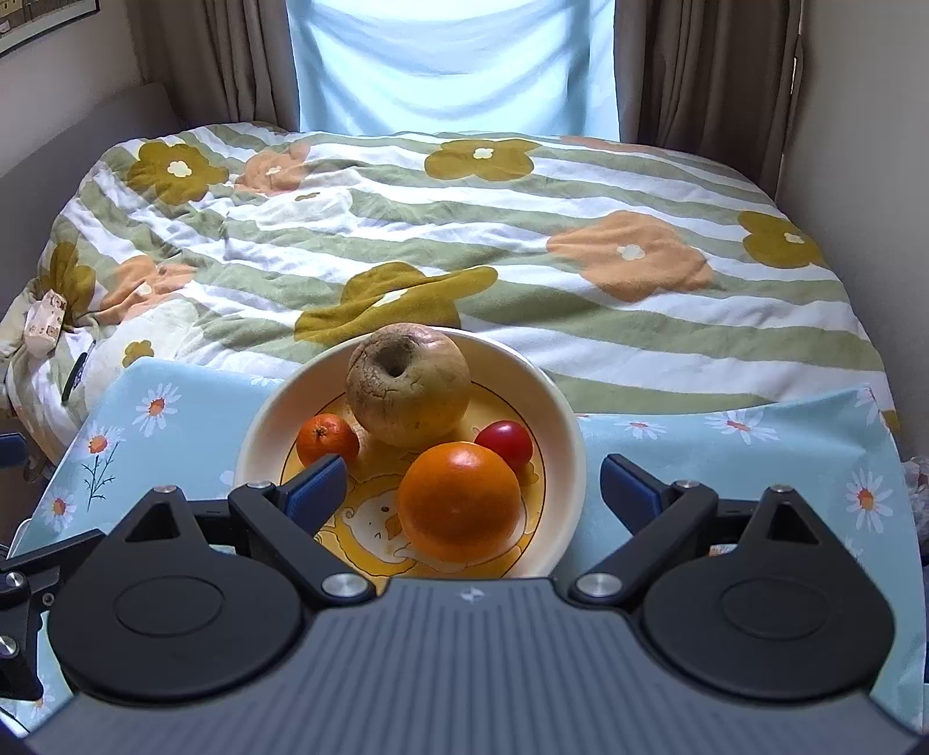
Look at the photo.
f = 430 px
Does the wrinkly brown apple at <409, 383> fit in 20 centimeters of space side to side?
Yes.
From the camera, how far is the wrinkly brown apple at <409, 383>? Use a full sentence.
The image puts the wrinkly brown apple at <409, 383> at a depth of 22.2 centimeters.
Which sits closer to the camera, the small tangerine at <327, 438> or the blue daisy cloth at <725, 423>, in this frame? Use a full sentence.
Of the small tangerine at <327, 438> and the blue daisy cloth at <725, 423>, the camera is closer to the small tangerine.
Which of the big orange at <458, 500> and the bowl at <557, 407> is at the front, depth-wise? Use a full sentence.
Of the big orange at <458, 500> and the bowl at <557, 407>, nearest the camera position is the big orange.
Could you work out the distance between the small tangerine at <327, 438> and the big orange at <458, 500>? Use a full sentence.
A straight line from the small tangerine at <327, 438> to the big orange at <458, 500> would be 9.2 centimeters long.
